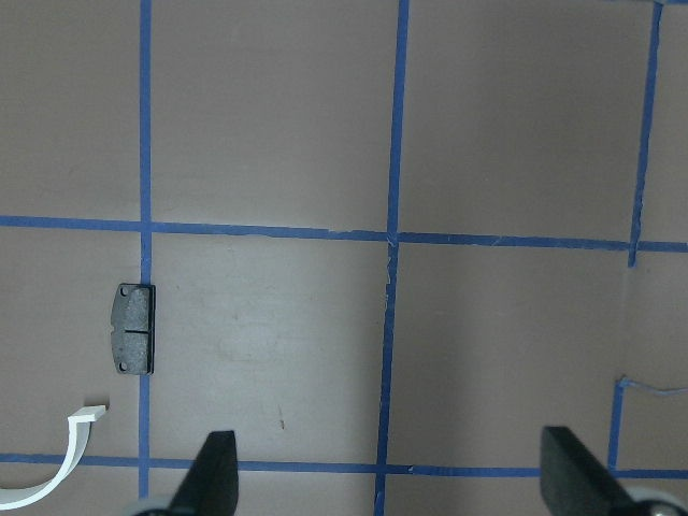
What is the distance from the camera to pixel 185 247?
0.49 m

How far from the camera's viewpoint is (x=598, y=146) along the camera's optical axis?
0.49 meters

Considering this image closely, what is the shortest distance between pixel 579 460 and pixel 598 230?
434 mm

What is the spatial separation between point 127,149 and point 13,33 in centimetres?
14.1

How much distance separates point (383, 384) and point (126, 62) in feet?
1.30

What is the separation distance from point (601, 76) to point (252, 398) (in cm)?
46.5

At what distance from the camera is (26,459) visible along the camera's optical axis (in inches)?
20.33

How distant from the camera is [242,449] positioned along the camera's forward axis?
52.1cm

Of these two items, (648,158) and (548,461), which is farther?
(648,158)

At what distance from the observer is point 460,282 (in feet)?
1.66

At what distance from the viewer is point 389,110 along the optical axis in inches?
18.74

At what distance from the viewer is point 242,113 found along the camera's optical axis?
0.47m

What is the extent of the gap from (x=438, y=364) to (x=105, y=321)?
0.34m

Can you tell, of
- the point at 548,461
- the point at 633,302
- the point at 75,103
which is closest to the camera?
the point at 548,461

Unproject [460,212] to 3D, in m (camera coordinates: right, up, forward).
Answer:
(0.106, 0.045, 0.494)

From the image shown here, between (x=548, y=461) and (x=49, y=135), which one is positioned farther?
(x=49, y=135)

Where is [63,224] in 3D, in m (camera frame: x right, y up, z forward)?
(-0.278, 0.033, 0.483)

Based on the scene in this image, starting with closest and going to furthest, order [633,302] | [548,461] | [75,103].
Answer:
[548,461], [75,103], [633,302]

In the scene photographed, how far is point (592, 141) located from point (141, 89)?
43.1 cm

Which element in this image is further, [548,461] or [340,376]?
[340,376]

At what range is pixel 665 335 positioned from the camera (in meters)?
0.53

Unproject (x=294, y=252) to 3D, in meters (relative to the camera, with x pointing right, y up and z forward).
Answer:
(-0.058, 0.006, 0.495)

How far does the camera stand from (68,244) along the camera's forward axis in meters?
0.49
